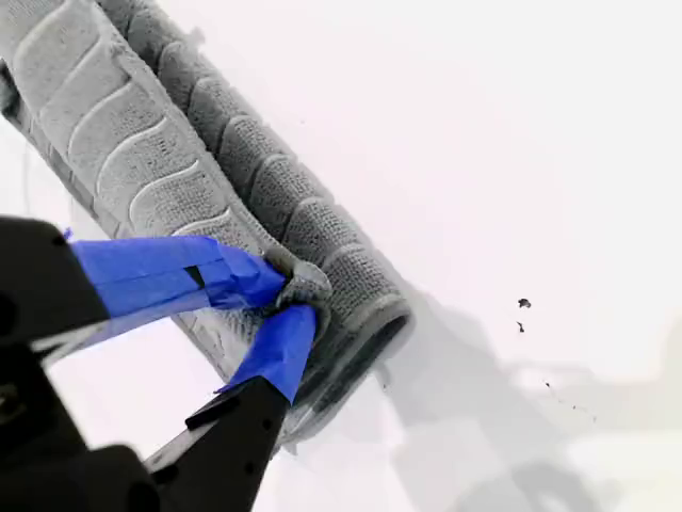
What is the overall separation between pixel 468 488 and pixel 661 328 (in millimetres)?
96

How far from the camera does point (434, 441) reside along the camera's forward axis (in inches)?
7.73

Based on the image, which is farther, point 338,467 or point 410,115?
point 338,467

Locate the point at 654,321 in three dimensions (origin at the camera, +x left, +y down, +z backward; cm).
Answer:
(-9.5, 2.0, -14.8)

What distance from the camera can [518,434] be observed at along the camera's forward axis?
0.177 meters

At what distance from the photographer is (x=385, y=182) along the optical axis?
0.604ft

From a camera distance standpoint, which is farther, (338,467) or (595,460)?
(338,467)

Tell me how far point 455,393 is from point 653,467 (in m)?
0.067

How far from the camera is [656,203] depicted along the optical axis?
0.142 metres

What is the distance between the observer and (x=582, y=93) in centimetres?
14.6

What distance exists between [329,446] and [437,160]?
140 mm

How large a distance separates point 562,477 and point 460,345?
57 mm

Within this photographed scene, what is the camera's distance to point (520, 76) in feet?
0.503

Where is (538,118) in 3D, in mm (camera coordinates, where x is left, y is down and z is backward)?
(-62, -43, -154)

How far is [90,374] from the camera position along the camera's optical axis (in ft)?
1.079

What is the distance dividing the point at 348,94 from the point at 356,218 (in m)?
0.047

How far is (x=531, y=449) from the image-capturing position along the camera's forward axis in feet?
0.576

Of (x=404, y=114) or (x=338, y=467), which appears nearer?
(x=404, y=114)

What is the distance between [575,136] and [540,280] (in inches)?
1.87

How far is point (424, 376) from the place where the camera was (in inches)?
7.60

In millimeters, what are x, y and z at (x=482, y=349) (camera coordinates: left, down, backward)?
(-51, 35, -179)
